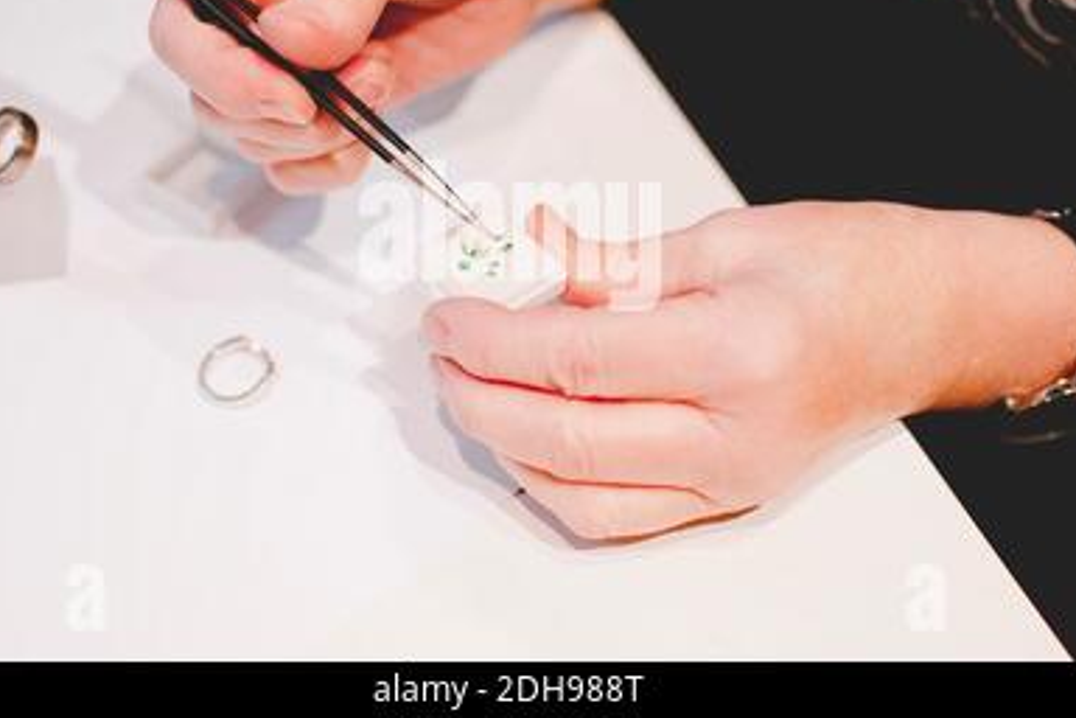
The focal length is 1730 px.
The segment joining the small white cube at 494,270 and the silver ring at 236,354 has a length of 7cm.
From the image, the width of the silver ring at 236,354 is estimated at 2cm.
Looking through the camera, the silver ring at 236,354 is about 46cm away.
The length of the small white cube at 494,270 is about 4cm.
